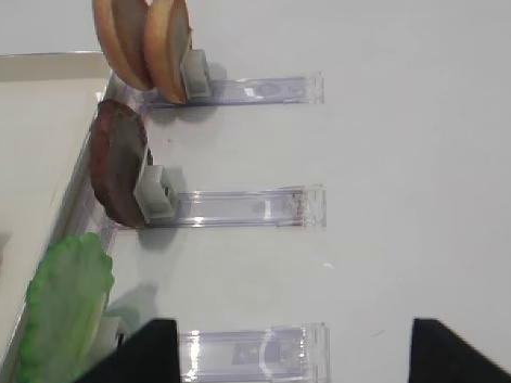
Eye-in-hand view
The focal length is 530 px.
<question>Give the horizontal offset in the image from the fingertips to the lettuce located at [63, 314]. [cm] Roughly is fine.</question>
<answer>Probably 12 cm left.</answer>
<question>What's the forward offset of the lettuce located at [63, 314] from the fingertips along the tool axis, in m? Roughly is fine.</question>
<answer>Around 0.15 m forward.</answer>
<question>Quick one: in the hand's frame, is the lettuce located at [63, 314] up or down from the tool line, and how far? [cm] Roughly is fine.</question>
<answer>Go 7 cm down.</answer>
